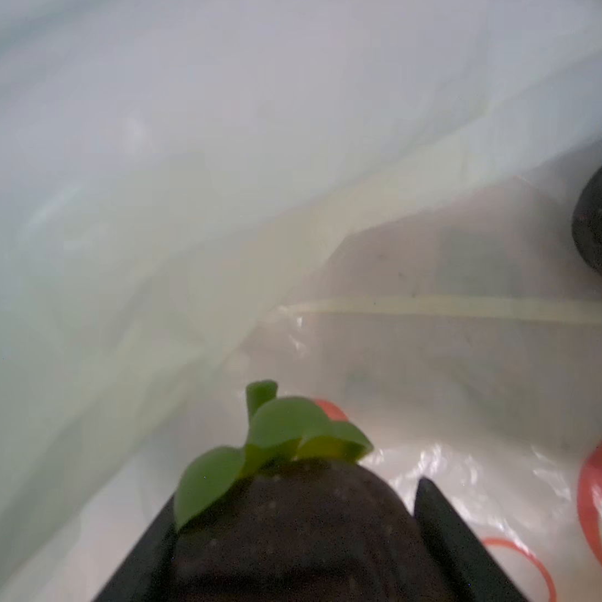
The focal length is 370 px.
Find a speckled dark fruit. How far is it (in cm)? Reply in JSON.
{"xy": [309, 531], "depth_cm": 6.6}
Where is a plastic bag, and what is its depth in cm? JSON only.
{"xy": [397, 77], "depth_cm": 19.3}
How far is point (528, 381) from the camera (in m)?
0.16
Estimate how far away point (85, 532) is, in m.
0.22
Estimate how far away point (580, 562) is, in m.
0.14
